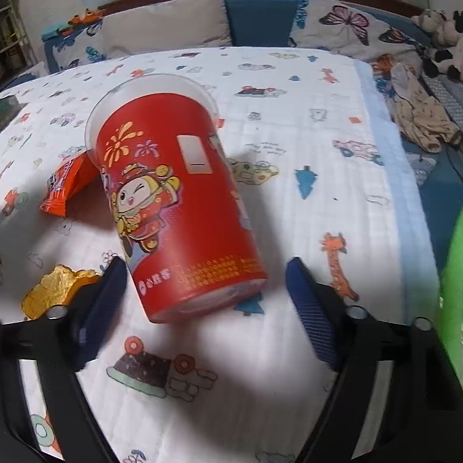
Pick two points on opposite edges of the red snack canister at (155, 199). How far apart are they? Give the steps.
True size ≈ 5.8 cm
Endpoints: (112, 213), (232, 177)
Apparent size = √((232 − 112)² + (213 − 177)²) = 125 px
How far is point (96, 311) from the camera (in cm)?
7.7
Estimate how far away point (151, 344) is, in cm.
11.8
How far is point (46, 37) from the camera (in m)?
1.194
